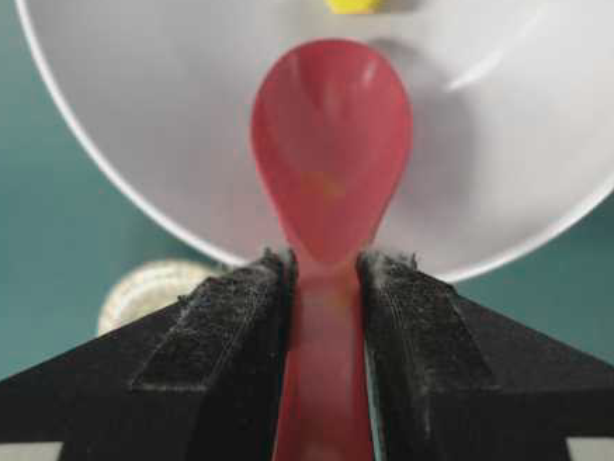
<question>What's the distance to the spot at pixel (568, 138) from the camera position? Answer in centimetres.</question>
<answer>18.9 centimetres</answer>
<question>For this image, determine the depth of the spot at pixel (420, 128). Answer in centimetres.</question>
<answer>21.8 centimetres</answer>
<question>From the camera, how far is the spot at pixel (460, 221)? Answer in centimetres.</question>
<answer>19.7 centimetres</answer>
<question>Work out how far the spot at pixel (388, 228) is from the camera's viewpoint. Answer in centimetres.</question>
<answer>20.4 centimetres</answer>
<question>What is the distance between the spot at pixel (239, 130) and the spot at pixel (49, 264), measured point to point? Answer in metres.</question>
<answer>0.126 metres</answer>
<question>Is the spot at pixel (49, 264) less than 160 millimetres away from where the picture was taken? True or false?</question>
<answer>false</answer>
